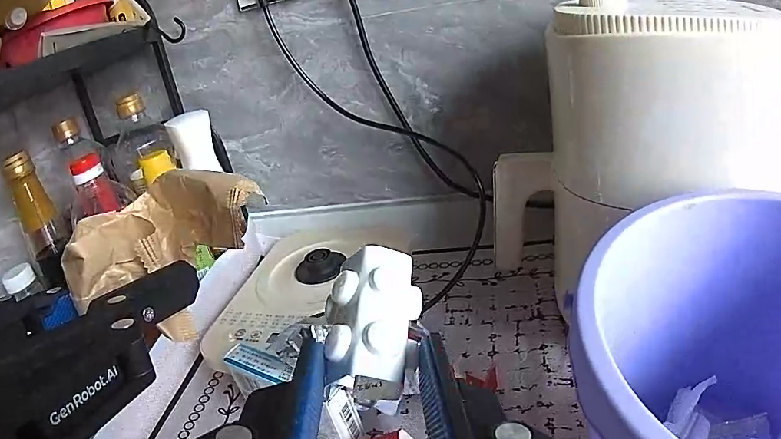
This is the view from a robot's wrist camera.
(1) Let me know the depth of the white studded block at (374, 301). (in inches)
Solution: 5.0 in, roughly.
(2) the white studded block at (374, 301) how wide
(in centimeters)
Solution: The white studded block at (374, 301): about 2.4 cm.
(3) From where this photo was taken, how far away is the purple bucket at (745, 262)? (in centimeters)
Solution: Looks like 20.2 cm.
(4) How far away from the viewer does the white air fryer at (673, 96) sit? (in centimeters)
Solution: Close to 21.7 cm.
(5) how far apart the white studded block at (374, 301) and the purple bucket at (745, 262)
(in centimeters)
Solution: My estimate is 22.3 cm.
